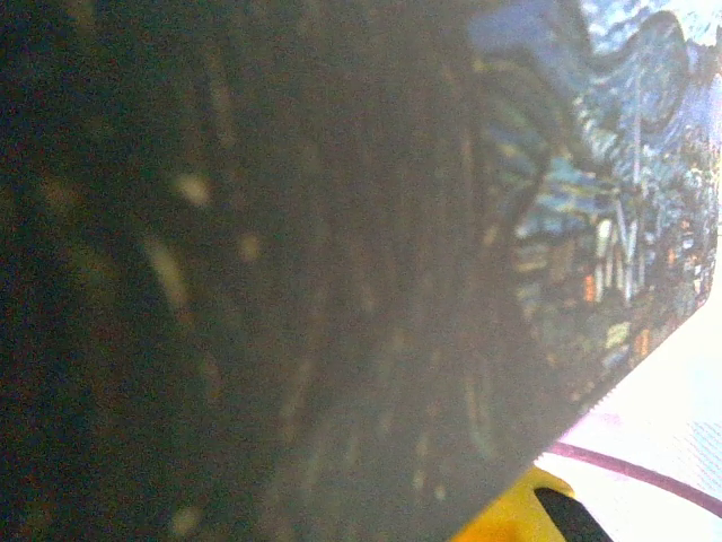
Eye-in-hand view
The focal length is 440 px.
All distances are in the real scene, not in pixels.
As the crow flies, the spot at pixel column 610, row 514 to the spot at pixel column 536, row 513 is 66.5 cm.
The distance from the camera to the spot at pixel column 565, row 524 is 5.5 cm.
The spot at pixel column 565, row 524 and the spot at pixel column 659, row 405 are 72.2 cm apart.
The spot at pixel column 524, row 486 has a depth from the camera of 6.2 cm.
Out of the spot at pixel column 667, row 465 and the spot at pixel column 536, row 513, the one further from the camera is the spot at pixel column 667, row 465.
